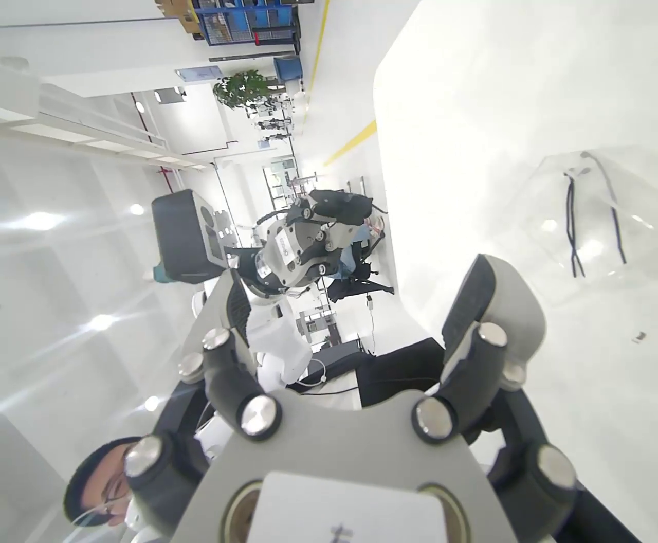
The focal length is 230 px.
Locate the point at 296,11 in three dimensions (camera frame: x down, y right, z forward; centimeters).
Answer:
(-390.4, -84.4, 368.9)

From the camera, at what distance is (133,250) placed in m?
4.841

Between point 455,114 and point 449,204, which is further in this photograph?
point 449,204

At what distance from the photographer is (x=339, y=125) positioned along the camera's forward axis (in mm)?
3268

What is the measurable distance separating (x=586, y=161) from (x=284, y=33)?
17.825 ft

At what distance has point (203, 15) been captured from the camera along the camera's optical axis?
350.2 cm

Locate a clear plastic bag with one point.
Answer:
(591,221)

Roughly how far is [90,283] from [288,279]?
226.80 inches

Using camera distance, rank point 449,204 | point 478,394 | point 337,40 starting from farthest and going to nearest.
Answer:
point 337,40, point 449,204, point 478,394

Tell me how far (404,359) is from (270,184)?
6669 millimetres

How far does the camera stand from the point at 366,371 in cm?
80.5

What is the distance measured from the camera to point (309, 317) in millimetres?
5880

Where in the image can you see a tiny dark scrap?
(640, 338)

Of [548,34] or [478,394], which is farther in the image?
[548,34]

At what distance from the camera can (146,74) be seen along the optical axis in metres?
3.985

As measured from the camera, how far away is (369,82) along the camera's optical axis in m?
2.040

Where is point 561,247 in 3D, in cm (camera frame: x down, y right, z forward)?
(-0.6, 19.8, 21.3)

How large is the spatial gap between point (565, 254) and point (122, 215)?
22.613 ft

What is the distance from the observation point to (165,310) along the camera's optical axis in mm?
5032
